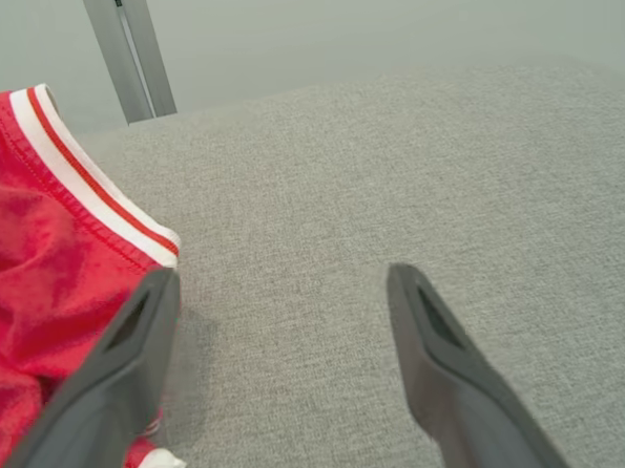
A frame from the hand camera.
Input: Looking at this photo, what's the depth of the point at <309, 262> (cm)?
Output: 24.9 centimeters
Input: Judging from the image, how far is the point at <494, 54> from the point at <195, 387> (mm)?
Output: 400 millimeters
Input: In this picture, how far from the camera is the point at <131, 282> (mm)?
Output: 172 millimeters
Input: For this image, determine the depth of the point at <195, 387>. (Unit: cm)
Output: 19.8 centimeters
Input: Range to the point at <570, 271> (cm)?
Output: 23.6 centimeters
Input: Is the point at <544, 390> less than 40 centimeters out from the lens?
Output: yes
